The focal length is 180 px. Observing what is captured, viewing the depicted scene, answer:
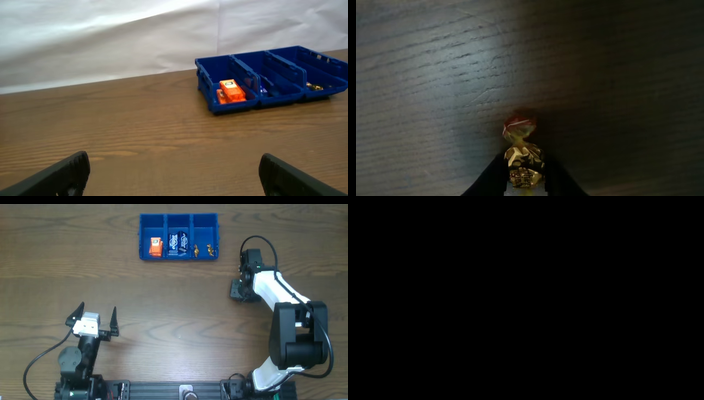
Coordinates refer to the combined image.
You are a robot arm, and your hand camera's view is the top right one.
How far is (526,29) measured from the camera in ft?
0.267

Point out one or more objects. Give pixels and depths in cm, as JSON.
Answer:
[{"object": "gold-wrapped candy", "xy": [524, 158], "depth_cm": 8.3}]

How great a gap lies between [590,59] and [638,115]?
4.1cm

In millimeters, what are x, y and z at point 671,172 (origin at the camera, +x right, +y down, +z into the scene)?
(85, 43, 106)

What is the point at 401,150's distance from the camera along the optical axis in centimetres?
9.6

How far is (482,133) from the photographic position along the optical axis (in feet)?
0.311

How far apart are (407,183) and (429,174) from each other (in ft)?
0.049

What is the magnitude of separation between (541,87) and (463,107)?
4.1 centimetres

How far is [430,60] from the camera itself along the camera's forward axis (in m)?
0.084

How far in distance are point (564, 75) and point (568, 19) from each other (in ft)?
0.085

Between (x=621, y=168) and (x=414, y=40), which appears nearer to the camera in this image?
(x=414, y=40)

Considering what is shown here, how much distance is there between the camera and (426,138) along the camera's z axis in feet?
0.310

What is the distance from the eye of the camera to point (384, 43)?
3.18 inches

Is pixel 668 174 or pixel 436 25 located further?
pixel 668 174

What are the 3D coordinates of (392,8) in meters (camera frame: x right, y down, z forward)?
(-0.059, -0.040, 0.077)

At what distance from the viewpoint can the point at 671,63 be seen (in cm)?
8.8

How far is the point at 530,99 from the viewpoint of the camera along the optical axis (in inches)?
3.57
